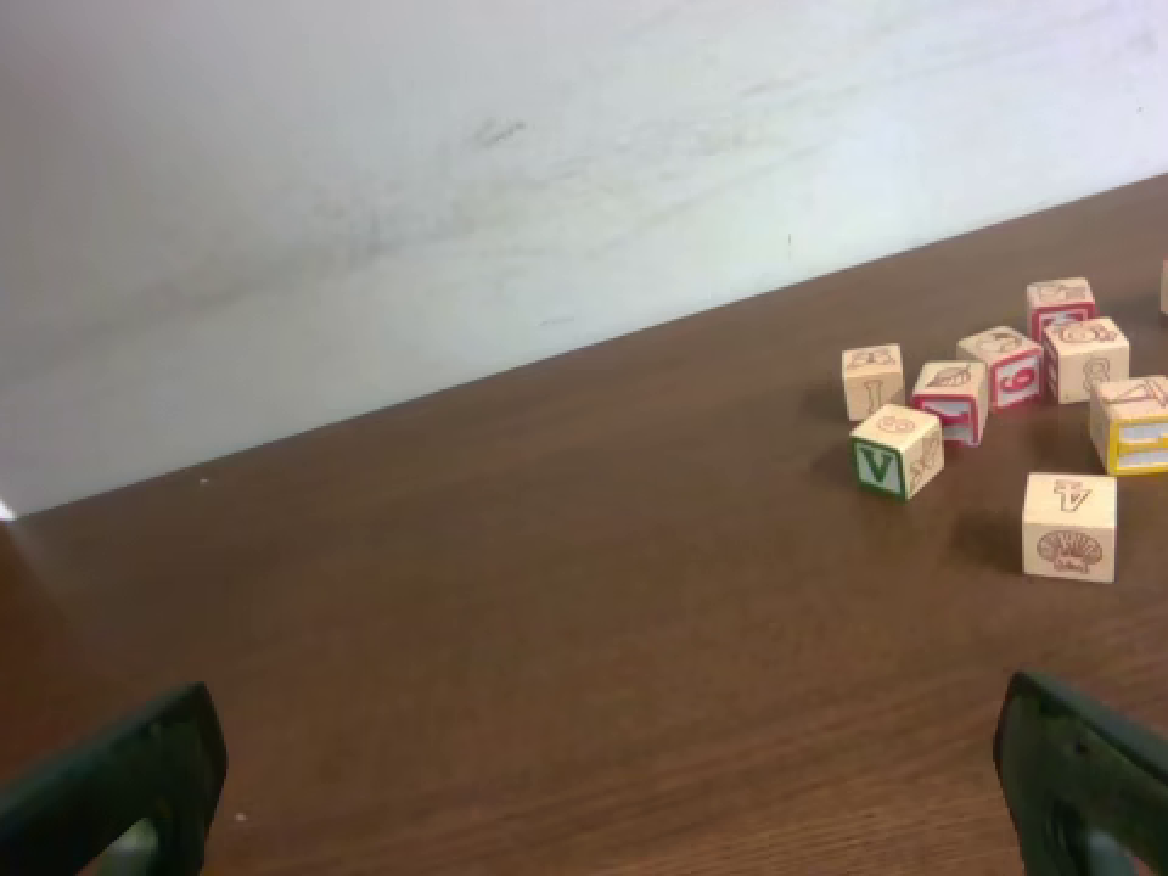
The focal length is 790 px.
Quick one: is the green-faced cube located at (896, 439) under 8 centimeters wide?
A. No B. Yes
B. Yes
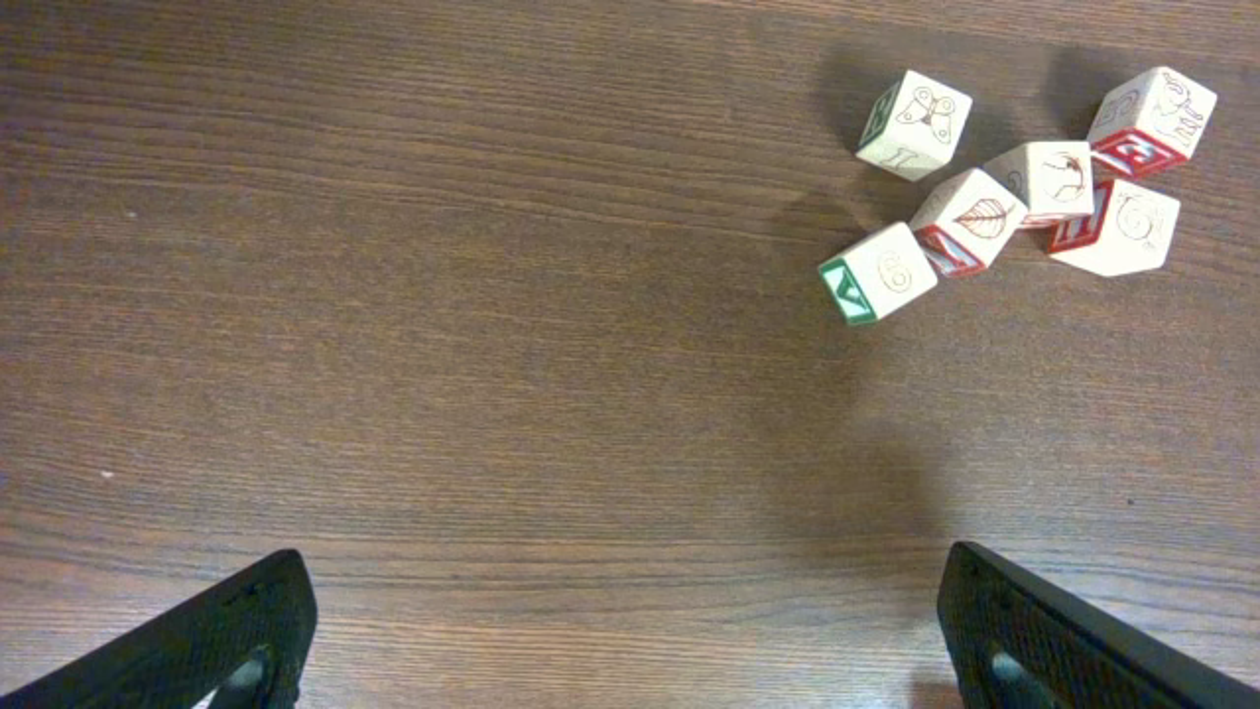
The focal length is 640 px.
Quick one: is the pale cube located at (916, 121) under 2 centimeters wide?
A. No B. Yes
A. No
